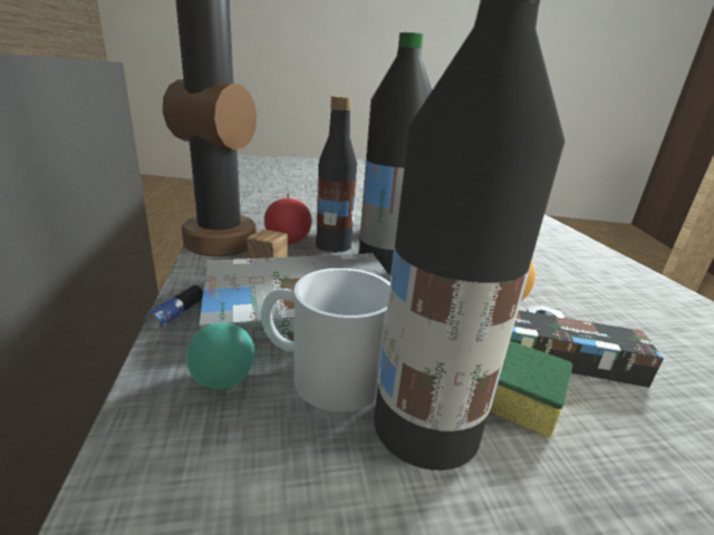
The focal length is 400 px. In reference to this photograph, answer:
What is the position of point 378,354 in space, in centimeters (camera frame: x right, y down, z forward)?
(1.8, 7.2, 33.0)

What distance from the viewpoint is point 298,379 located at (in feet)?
1.150

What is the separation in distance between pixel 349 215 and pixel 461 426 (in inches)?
16.23

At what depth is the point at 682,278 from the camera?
7.519 ft

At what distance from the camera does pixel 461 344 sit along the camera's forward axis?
248 millimetres

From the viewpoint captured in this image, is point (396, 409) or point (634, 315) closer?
point (396, 409)

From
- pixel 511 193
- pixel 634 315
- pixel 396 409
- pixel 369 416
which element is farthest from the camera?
pixel 634 315

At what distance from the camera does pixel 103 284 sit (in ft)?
3.338

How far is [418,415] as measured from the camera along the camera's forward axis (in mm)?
278

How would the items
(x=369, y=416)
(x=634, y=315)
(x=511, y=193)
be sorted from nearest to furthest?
1. (x=511, y=193)
2. (x=369, y=416)
3. (x=634, y=315)

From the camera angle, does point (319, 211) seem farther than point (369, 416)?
Yes

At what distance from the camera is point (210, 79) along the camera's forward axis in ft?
1.708

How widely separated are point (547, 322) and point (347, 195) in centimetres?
33.3

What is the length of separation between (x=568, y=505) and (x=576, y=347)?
16.3 cm

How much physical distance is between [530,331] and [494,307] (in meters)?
0.196

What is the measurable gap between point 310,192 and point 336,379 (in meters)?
0.711

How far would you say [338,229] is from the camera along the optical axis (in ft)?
2.075

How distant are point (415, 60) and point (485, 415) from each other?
1.365 feet

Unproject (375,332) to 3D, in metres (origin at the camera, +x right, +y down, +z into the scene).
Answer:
(0.014, 0.051, 0.316)

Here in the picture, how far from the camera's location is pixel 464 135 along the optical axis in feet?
0.661

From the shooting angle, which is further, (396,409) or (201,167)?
(201,167)

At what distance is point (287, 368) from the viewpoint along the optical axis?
38.6cm

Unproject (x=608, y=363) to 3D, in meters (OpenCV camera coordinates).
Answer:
(0.248, 0.095, 0.397)
